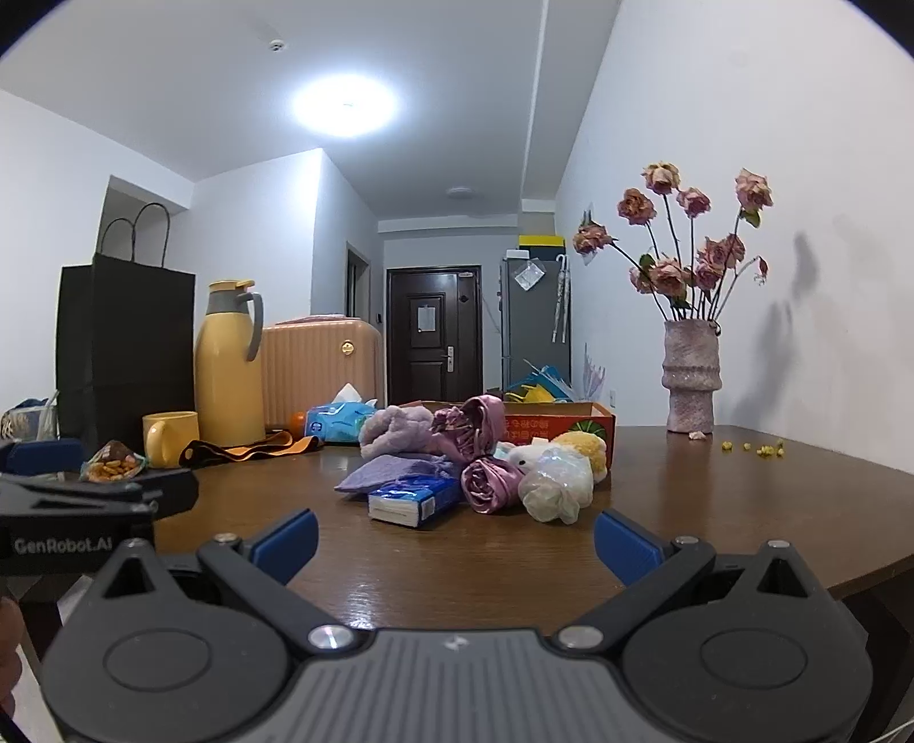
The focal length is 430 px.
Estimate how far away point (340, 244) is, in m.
3.52
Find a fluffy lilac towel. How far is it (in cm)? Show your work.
Position in the image: (397, 430)
Opposite edges: (393, 406), (398, 453)
Apparent size = √((398 - 393)² + (453 - 406)²) = 47 px
Actual size ≈ 5.0 cm
Depth = focal length × actual size / apparent size = 430 × 5.0 / 47 = 45.7 cm
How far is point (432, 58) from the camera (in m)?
1.85
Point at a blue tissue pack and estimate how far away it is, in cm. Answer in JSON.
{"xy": [415, 501], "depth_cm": 34.0}
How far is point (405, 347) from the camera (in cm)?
514.0
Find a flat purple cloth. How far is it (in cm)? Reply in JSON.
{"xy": [388, 475], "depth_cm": 41.4}
